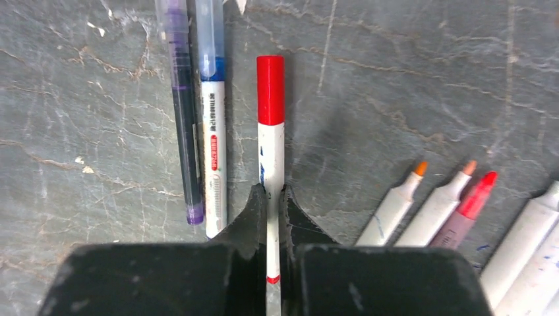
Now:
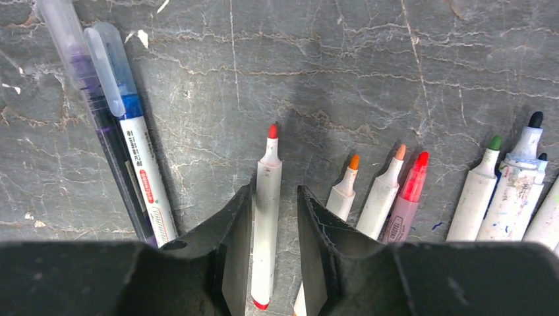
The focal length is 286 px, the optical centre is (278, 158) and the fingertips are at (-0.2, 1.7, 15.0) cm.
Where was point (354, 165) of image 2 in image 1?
[421, 171]
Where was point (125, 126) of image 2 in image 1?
[208, 88]
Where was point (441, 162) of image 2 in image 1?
[504, 186]
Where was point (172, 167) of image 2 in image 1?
[236, 139]
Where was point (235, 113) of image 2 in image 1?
[313, 97]
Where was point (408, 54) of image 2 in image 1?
[501, 72]
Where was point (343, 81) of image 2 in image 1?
[429, 86]
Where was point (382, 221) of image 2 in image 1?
[435, 232]
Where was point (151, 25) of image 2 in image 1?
out of view
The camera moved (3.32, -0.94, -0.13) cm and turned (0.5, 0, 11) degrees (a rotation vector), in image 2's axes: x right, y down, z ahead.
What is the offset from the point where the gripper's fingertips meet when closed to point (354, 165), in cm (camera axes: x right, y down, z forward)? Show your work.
Same point in image 1: (421, 171)
Lens distortion: small
With the camera's turn undone = (421, 171) rotated by (-0.5, 0, -11) degrees = (421, 146)
Disparity in x = 421 - 354 = 67 px
Pixels from centre = 421 - 278 = 143 px
Depth = (focal length * move right - pixels from centre * move ahead) / disparity = (286 * 3.32 - 143 * (-0.13)) / 67 = (949.52 - (-18.59)) / 67 = 968.11 / 67 = 14.4 cm
Right of the camera = (x - centre x) * depth / focal length = (354 - 278) * 14.4 / 286 = 3.8 cm
Down from the camera = (y - centre y) * depth / focal length = (165 - 158) * 14.4 / 286 = 0.4 cm
From the fingertips = (right, down, depth) - fingertips = (3.8, 0.4, 14.4) - (-0.2, 1.7, 15.0) = (4.0, -1.3, -0.6) cm
If I closed now, would that point be between the fingertips? maybe
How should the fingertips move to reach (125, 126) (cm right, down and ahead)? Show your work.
Same point in image 1: (208, 88)
Lens distortion: small
With the camera's turn undone = (208, 88) rotated by (-0.5, 0, -11) degrees = (196, 105)
Disparity in x = 196 - 125 = 71 px
Pixels from centre = 196 - 278 = -82 px
Depth = (focal length * move right - pixels from centre * move ahead) / disparity = (286 * 3.32 - (-82) * (-0.13)) / 71 = (949.52 - 10.66) / 71 = 938.86 / 71 = 13.2 cm
Right of the camera = (x - centre x) * depth / focal length = (125 - 278) * 13.2 / 286 = -7.1 cm
Down from the camera = (y - centre y) * depth / focal length = (126 - 158) * 13.2 / 286 = -1.5 cm
From the fingertips = (right, down, depth) - fingertips = (-7.1, -1.5, 13.2) - (-0.2, 1.7, 15.0) = (-6.9, -3.2, -1.8) cm
If I closed now, would that point be between the fingertips? no
